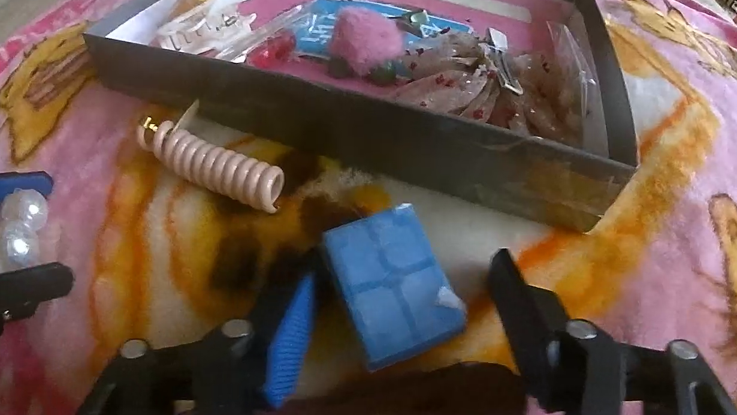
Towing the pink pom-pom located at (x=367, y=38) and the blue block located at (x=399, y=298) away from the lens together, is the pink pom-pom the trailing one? no
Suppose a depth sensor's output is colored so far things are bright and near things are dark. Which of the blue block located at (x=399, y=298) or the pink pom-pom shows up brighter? the pink pom-pom
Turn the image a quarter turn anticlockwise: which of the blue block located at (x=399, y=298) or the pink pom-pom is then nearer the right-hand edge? the blue block
